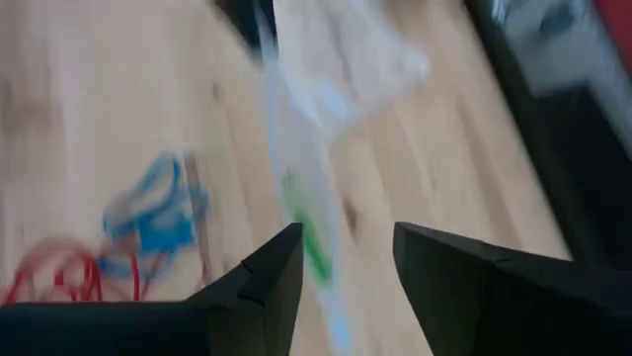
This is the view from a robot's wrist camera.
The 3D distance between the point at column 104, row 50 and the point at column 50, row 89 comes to 2.2 in.
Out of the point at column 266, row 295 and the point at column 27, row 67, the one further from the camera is the point at column 27, row 67.
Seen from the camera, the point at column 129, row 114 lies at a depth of 11.1 in.
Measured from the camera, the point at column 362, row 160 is 12.4 in away.
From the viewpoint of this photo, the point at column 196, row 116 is 11.6 in away.
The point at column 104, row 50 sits 11.5 in from the camera.
